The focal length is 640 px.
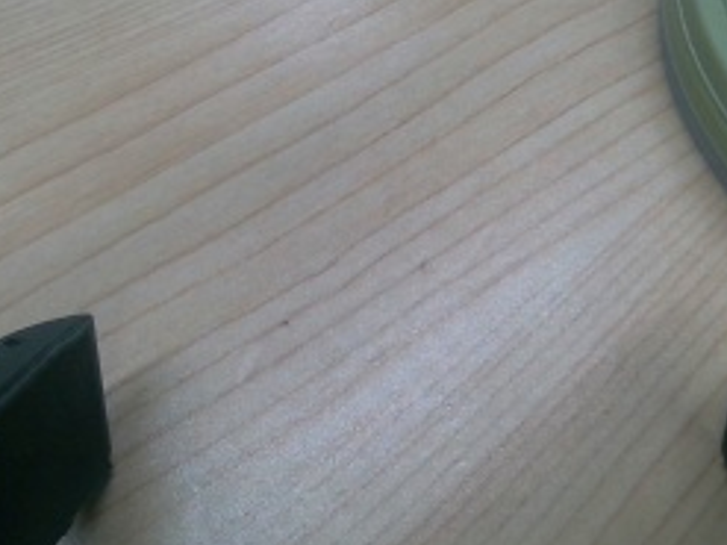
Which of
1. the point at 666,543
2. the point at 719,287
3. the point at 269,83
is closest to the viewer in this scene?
the point at 666,543

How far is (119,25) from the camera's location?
0.453 feet

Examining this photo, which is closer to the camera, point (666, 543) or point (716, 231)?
point (666, 543)

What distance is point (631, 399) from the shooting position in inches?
3.96

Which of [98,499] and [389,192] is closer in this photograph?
[98,499]

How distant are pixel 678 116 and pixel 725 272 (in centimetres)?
3.5

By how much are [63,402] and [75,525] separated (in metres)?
0.028

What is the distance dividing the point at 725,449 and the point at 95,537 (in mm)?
94

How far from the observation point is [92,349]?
3.11 inches

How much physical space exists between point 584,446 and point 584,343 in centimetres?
1.7

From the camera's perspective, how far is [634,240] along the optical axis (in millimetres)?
115

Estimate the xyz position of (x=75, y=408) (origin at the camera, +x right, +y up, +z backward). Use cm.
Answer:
(-3.5, -1.6, -7.5)

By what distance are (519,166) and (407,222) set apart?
0.082 feet

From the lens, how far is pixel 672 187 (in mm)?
120

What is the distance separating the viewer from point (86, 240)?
0.112m

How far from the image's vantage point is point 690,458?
0.316 feet

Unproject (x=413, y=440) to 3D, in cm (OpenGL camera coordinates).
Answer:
(0.8, -2.6, -9.7)

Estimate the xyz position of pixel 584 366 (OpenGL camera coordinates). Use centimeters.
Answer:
(3.5, -1.5, -10.3)

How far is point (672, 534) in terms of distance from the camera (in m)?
0.091

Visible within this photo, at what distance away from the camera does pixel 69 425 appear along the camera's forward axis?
0.074 m

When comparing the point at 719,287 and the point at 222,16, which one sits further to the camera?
the point at 222,16

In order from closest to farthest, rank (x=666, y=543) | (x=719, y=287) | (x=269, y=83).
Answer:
1. (x=666, y=543)
2. (x=719, y=287)
3. (x=269, y=83)

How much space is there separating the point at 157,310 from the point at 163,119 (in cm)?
4.2
